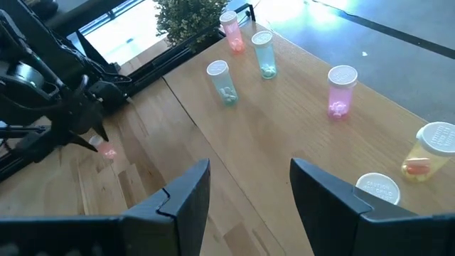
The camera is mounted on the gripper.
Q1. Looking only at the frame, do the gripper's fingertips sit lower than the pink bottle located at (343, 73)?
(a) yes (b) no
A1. (a) yes

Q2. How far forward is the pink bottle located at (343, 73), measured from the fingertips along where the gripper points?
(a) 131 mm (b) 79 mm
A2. (a) 131 mm

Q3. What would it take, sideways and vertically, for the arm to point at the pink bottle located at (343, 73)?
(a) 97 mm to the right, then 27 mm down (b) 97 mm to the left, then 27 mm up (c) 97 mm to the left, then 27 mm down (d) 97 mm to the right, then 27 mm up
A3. (d) 97 mm to the right, then 27 mm up

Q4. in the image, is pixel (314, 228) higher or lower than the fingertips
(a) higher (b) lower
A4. (b) lower

